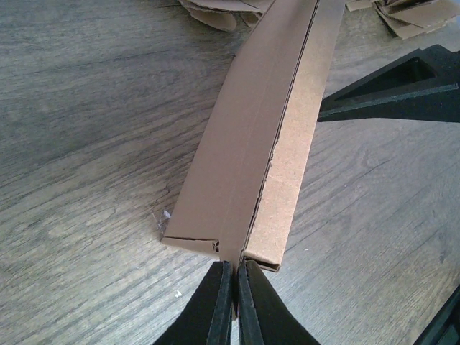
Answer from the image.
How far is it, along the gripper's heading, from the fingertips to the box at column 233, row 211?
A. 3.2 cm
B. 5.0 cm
A. 3.2 cm

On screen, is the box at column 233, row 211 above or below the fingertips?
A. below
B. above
B. above

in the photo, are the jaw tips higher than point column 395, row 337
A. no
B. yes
B. yes

